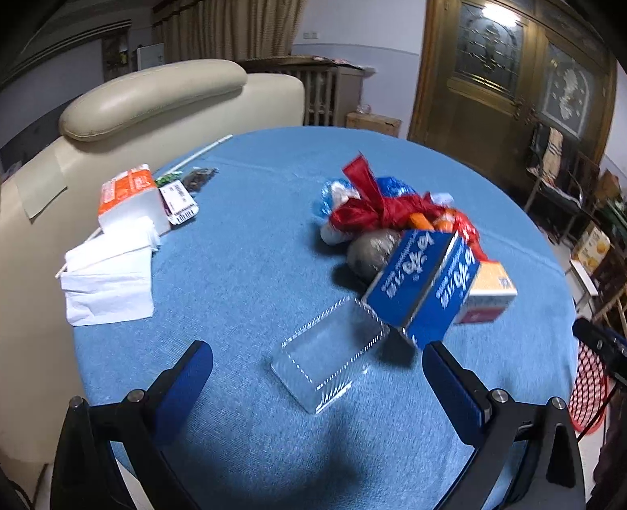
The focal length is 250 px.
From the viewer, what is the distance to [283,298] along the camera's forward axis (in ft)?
0.765

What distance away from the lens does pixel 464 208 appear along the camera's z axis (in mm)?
389

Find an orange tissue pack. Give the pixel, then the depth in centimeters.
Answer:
[130, 197], 24.0 centimeters

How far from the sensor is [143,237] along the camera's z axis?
0.810 ft

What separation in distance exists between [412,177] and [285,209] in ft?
0.918

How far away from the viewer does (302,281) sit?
0.822ft

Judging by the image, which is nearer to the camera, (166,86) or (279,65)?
(166,86)

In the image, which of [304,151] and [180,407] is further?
[304,151]

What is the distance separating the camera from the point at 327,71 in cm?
161.6

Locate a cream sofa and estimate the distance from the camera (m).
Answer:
(156,101), 0.384 m

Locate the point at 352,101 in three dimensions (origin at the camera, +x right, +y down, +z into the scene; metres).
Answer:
(0.370, -1.480, 2.042)

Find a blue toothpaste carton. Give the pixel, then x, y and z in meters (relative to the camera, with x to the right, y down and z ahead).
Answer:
(421, 282), at (0.081, 0.020, 0.174)

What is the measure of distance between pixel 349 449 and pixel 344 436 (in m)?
0.011

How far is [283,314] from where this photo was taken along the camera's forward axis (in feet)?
0.723

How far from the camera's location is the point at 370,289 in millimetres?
208

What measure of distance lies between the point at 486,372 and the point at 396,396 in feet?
0.322

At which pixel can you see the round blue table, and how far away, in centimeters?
(244, 258), 27.2 centimeters

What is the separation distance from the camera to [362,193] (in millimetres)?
247

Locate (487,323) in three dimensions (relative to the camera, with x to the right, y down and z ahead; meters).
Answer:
(0.189, 0.070, 0.213)

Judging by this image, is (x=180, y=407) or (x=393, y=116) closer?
(x=180, y=407)

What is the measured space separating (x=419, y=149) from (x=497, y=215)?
1.089ft

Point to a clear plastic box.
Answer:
[328, 358]
